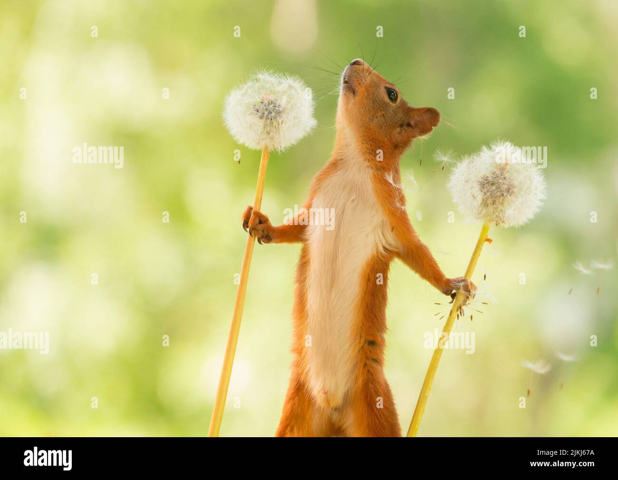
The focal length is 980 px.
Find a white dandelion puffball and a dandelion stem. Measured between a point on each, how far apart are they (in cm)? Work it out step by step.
White dandelion puffball: at (498, 185), depth ≈ 45.9 cm
Dandelion stem: at (238, 308), depth ≈ 46.4 cm
Offset across the image ≈ 13.5 cm
Depth offset = 46.4 - 45.9 = 0.5 cm
Distance = √(offset across the image² + depth offset²) = √(13.5² + 0.5²) = 13.5 cm
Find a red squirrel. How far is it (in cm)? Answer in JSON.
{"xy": [353, 263], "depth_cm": 48.7}
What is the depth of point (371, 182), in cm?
50.1
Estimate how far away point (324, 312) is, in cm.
48.5
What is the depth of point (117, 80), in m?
0.625
